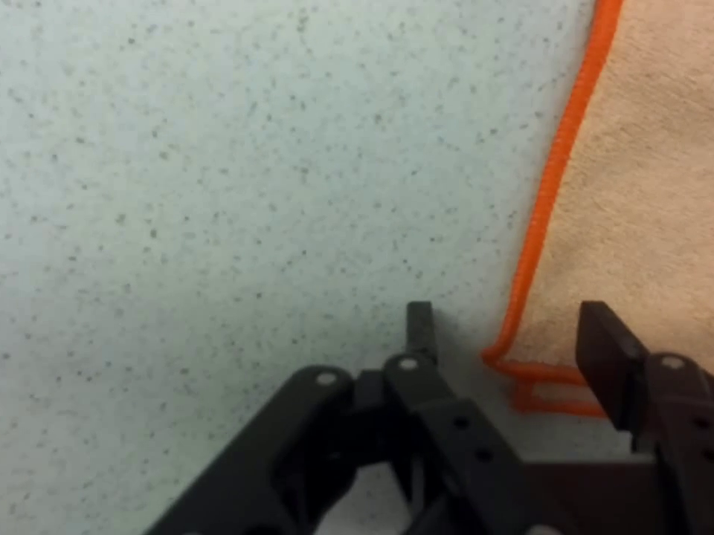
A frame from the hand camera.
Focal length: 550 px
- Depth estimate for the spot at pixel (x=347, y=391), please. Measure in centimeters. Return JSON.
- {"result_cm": 11.6}
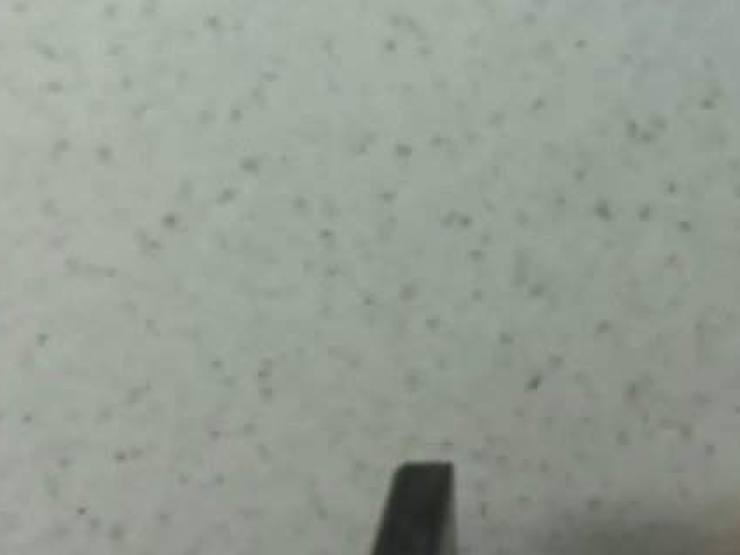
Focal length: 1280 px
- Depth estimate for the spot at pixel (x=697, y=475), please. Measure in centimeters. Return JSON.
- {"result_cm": 19.4}
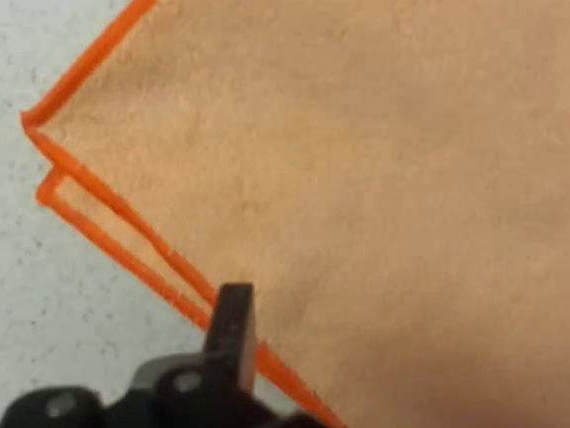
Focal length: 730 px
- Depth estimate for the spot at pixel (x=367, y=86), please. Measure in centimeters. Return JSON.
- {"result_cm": 23.7}
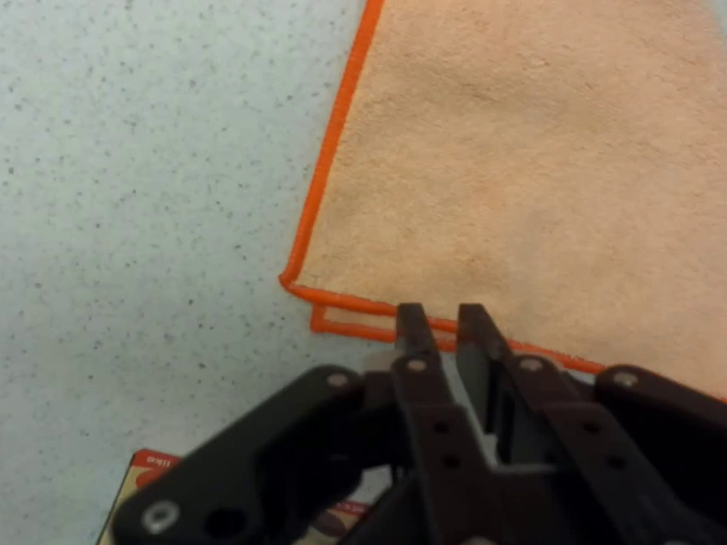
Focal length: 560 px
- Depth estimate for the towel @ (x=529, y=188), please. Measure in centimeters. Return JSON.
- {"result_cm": 23.2}
